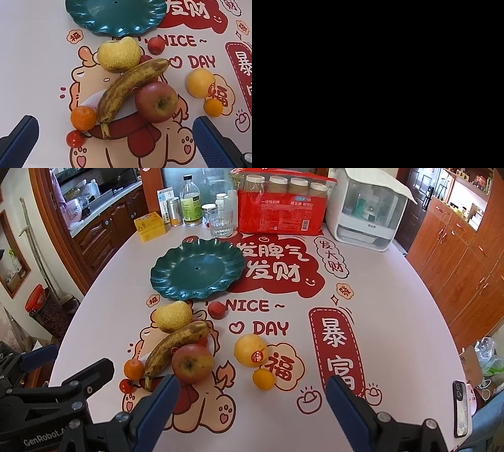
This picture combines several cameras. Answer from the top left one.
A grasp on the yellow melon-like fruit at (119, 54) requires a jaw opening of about 7.3 cm.
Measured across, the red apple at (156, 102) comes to 6.6 cm.
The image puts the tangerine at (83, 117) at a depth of 26.2 cm.
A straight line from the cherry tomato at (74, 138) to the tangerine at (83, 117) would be 3.5 cm long.
